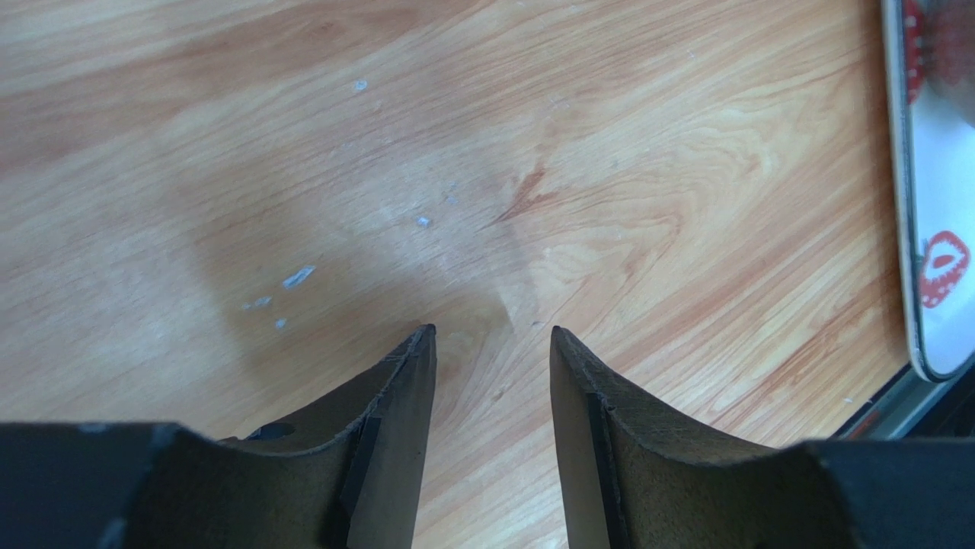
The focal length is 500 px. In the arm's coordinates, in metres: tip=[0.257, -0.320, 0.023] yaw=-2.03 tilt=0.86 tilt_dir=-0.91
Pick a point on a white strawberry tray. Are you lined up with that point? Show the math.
White strawberry tray: pixel (932, 138)
Spot straight below the gripper: (473, 332)
Offset right in the picture ≈ 0.266 m
Offset up in the picture ≈ 0.082 m
Picture right, in the arm's axes = (cos(yaw), sin(yaw)) = (cos(-2.03), sin(-2.03)) = (-0.443, -0.896)
Picture up, in the arm's axes = (-sin(yaw), cos(yaw)) = (0.896, -0.443)
Move = offset right · picture right + offset up · picture up = 0.266 · (-0.443, -0.896) + 0.082 · (0.896, -0.443) = (-0.044, -0.275) m
Goal = tip + move = (0.257, -0.320) + (-0.044, -0.275) = (0.213, -0.595) m
Length of the move = √((-0.044)² + (-0.275)²) = 0.278 m
Lined up (within 0.02 m)? 0.278 ≥ 0.02, so no
